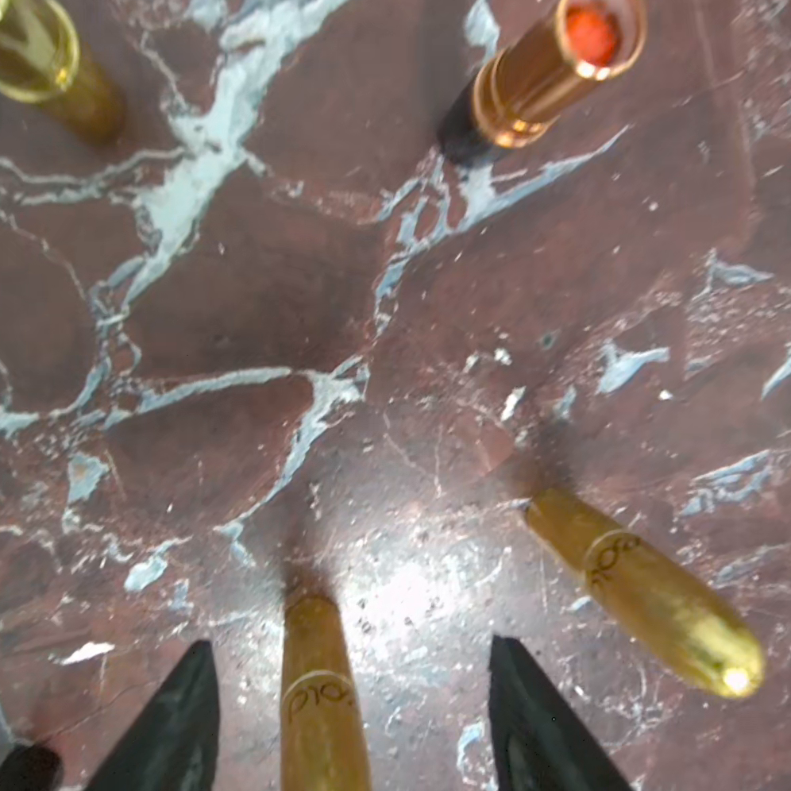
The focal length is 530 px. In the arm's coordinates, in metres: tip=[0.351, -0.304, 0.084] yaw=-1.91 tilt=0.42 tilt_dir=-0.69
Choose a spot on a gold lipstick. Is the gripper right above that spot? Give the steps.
Gold lipstick: pixel (326, 717)
Spot straight below the gripper: (321, 520)
Error right in the image: about -0.004 m
Error up in the image: about -0.025 m
Image right, in the arm's axes = (cos(yaw), sin(yaw)) = (cos(-1.91), sin(-1.91)) = (-0.333, -0.943)
Image up, in the arm's axes = (-sin(yaw), cos(yaw)) = (0.943, -0.333)
Move = error right * image right + error up * image up = -0.004 * (-0.333, -0.943) + (-0.025) * (0.943, -0.333) = (-0.022, 0.012) m
New position = tip + move = (0.351, -0.304) + (-0.022, 0.012) = (0.329, -0.292) m
Distance to move = sqrt((-0.022)^2 + 0.012^2) = 0.025 m
Lined up (within 0.02 m)? 0.025 >= 0.02, so no
